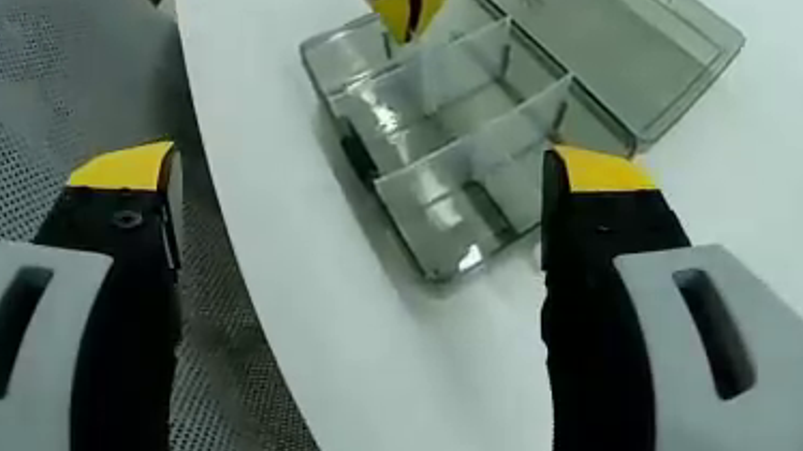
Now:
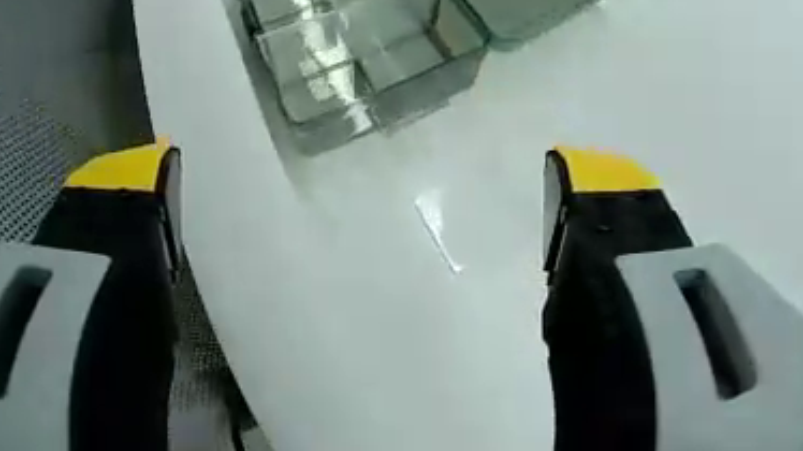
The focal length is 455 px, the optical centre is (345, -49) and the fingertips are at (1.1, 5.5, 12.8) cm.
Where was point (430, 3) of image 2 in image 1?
[555, 108]
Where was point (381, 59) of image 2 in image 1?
[509, 175]
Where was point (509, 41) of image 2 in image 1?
[648, 140]
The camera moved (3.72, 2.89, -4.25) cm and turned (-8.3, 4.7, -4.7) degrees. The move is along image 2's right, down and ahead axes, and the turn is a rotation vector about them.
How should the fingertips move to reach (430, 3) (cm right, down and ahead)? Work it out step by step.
In image 1: (555, 108)
Lens distortion: too large to triangulate
Depth ≈ 27.5 cm
Right of the camera = (x − centre x) × depth ÷ focal length = (430 − 345) × 27.5 ÷ 455 = 5.1 cm
Down from the camera = (y − centre y) × depth ÷ focal length = (3 − (-49)) × 27.5 ÷ 455 = 3.1 cm
From the fingertips = (right, down, depth) − fingertips = (5.1, 3.1, 27.5) − (1.1, 5.5, 12.8) = (4.0, -2.4, 14.7) cm
Between the fingers? no
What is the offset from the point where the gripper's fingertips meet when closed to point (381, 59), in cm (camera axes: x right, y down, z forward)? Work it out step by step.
In image 1: (509, 175)
Lens distortion: too large to triangulate
Depth ≈ 28.0 cm
Right of the camera ≈ 2.2 cm
Down from the camera ≈ 6.8 cm
From the fingertips = (right, down, depth) − fingertips = (2.2, 6.8, 28.0) − (1.1, 5.5, 12.8) = (1.1, 1.3, 15.2) cm
Between the fingers? no
